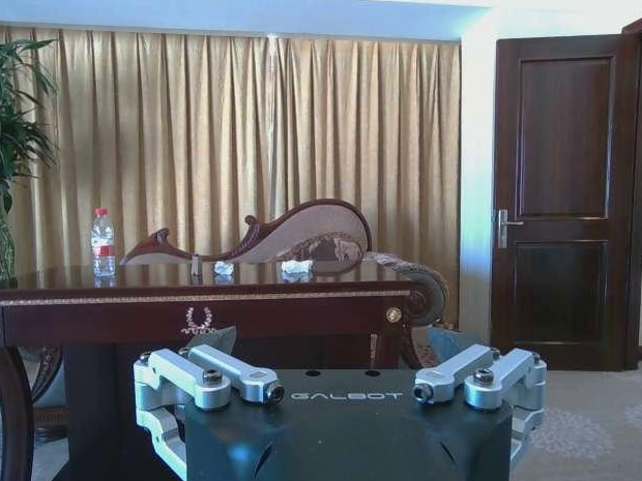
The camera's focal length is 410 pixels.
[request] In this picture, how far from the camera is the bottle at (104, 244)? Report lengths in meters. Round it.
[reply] 1.20
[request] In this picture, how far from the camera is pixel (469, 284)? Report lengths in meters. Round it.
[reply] 2.87
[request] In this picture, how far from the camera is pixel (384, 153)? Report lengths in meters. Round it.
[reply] 3.31
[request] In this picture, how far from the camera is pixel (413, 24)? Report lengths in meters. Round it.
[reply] 2.77
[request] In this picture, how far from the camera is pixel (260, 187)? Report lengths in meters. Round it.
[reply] 3.17
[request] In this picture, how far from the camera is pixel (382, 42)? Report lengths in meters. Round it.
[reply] 3.26
